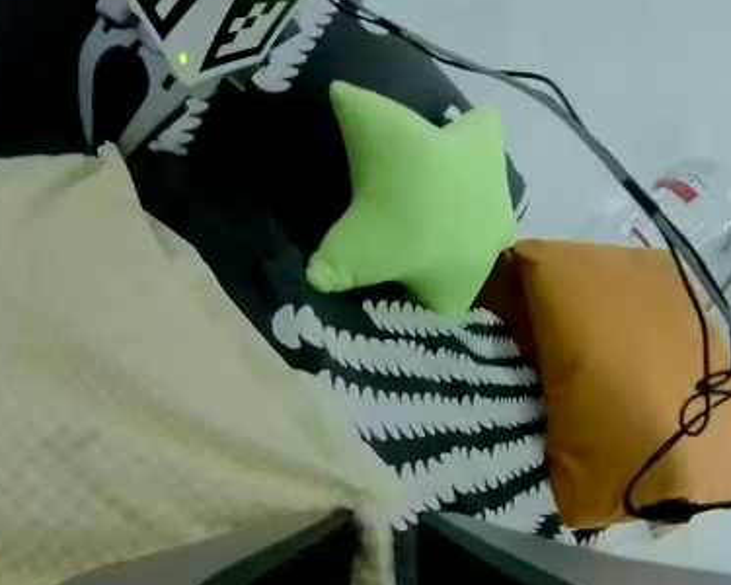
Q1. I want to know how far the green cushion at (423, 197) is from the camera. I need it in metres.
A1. 0.338 metres

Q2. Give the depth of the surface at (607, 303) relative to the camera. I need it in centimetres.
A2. 43.0 centimetres

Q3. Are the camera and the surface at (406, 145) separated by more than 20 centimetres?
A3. yes

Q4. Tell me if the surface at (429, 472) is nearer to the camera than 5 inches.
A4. no

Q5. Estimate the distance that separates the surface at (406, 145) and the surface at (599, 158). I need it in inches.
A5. 25.1 inches

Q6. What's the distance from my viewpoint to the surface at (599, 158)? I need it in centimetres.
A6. 62.5 centimetres

